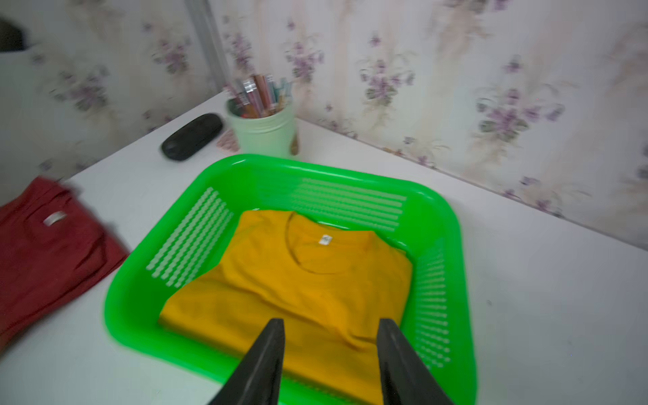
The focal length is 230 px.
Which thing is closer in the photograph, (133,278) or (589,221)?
(133,278)

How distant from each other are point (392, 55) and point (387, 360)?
481mm

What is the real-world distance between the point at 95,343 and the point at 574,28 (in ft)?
2.42

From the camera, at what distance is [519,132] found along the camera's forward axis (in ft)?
1.28

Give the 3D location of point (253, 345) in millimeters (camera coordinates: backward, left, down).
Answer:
(-79, 25, 47)

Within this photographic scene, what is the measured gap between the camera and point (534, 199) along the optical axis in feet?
1.43

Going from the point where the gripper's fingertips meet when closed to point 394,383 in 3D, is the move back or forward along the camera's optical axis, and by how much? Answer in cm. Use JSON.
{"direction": "back", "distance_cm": 1.8}

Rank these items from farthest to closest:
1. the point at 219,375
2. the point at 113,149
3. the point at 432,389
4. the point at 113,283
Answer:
1. the point at 113,149
2. the point at 113,283
3. the point at 219,375
4. the point at 432,389

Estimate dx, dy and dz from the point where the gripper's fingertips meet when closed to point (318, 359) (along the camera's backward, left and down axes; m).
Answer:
(-0.146, 0.009, 0.106)

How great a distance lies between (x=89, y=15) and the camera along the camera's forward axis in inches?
18.39

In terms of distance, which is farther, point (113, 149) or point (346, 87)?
point (113, 149)

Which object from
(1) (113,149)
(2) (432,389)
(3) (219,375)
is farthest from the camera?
(1) (113,149)

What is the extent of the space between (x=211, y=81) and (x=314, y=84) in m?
0.38

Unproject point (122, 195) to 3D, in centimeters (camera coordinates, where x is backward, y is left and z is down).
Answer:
(-46.0, 41.5, -1.1)

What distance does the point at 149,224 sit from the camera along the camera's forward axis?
414 millimetres

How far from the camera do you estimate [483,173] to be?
0.46 meters

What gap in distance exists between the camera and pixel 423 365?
68mm

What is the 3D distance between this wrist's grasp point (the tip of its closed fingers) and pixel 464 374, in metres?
0.17

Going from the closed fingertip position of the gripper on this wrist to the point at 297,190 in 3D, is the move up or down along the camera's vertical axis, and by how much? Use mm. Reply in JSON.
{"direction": "up", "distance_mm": 68}

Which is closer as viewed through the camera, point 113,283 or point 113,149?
point 113,283

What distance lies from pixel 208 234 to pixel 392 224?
0.940 feet

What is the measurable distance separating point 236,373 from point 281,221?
312mm

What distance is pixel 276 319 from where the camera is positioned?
0.309 feet

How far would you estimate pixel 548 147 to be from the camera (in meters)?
0.38

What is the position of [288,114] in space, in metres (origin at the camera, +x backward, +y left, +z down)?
(-0.351, 0.059, -0.125)

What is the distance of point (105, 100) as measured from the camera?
535 mm

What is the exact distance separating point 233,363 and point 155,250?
167mm
